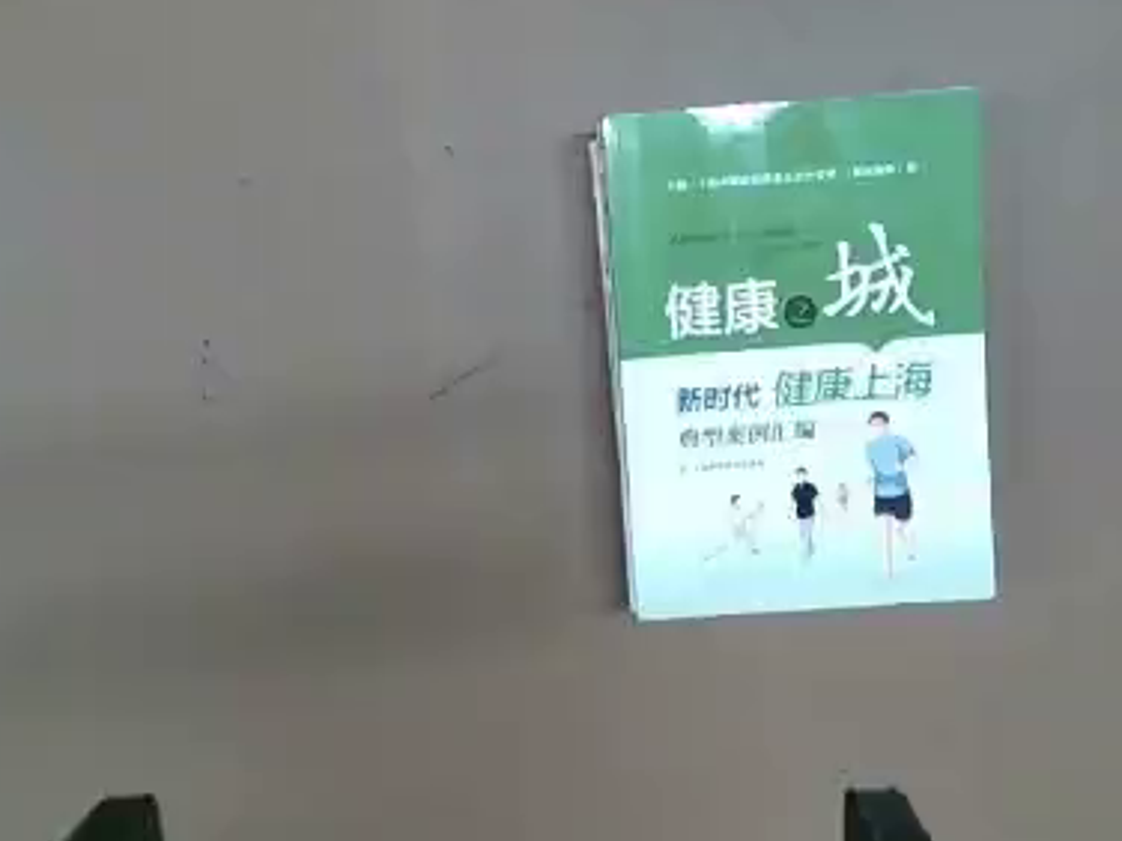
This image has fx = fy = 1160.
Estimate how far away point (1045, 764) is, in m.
0.61
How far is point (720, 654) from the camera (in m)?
0.60
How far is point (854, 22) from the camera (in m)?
0.56
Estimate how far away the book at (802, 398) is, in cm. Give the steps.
Real size ≈ 23.6 cm
Edge pixels: (784, 106), (815, 606)
Size in pixels = √((815 - 784)² + (606 - 106)²) = 501 px
Distance = focal length × real size / size in pixels = 1160 × 23.6 / 501 = 54.6 cm
